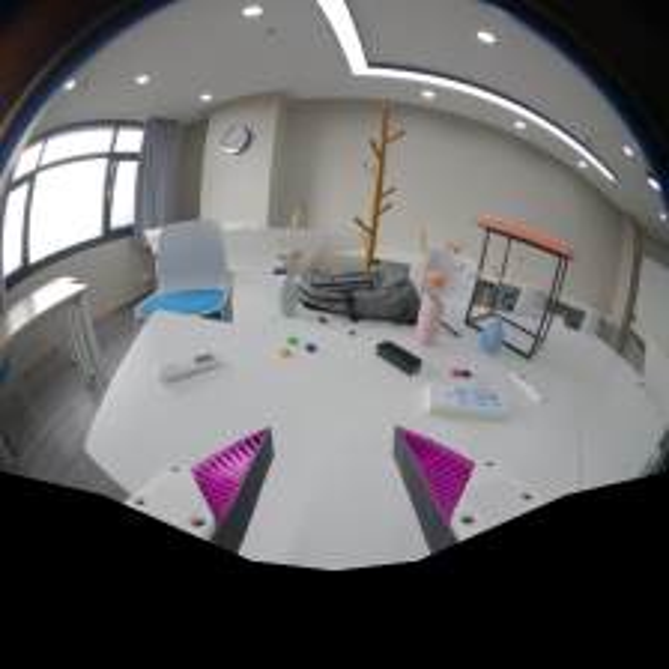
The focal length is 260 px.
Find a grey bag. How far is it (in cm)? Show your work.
Position in the image: (386, 294)
Endpoints: (359, 273), (359, 318)
Span in pixels = 318 − 273 = 45 px
True span ≈ 17.4 cm
Distance from the camera = focal length × true span / span in pixels = 260 × 17.4 / 45 = 100.5 cm
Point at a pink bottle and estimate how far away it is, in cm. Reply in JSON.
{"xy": [431, 315], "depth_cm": 78.2}
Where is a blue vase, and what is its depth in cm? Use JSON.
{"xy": [494, 335], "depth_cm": 78.8}
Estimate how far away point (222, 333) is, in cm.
76.2
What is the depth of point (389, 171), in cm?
249.4
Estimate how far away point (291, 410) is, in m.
0.50
